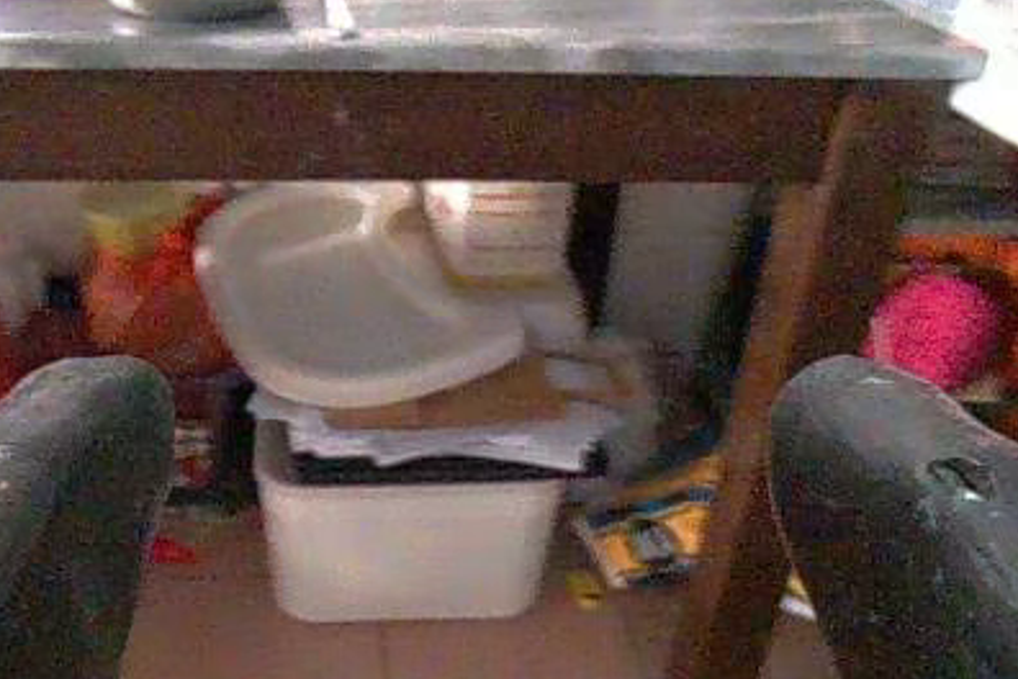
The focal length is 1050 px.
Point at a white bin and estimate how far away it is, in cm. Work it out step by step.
Pixel: (438, 549)
Opposite edges: (266, 516), (540, 573)
Span in the image = √((540 − 266)² + (573 − 516)²) = 280 px
True span ≈ 30.9 cm
Depth = focal length × true span / span in the image = 1050 × 30.9 / 280 = 115.9 cm
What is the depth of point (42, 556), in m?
0.069
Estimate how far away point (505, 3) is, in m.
0.683
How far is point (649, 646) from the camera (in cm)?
116.0
